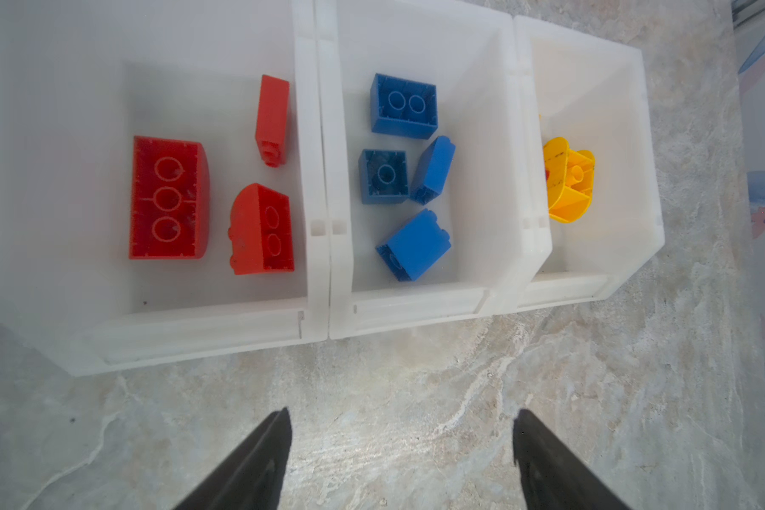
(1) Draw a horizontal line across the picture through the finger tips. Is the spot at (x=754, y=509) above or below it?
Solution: Below
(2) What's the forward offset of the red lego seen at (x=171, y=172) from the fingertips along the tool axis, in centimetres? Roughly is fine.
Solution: 11
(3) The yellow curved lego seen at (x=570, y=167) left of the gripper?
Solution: No
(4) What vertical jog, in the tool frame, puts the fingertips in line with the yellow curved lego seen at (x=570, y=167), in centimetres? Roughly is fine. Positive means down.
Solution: -5
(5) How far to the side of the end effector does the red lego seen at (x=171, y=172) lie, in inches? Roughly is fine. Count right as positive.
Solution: -5
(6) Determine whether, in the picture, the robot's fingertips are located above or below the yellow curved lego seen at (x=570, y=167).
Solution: Below
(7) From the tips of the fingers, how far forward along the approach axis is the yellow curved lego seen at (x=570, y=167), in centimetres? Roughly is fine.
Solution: 19
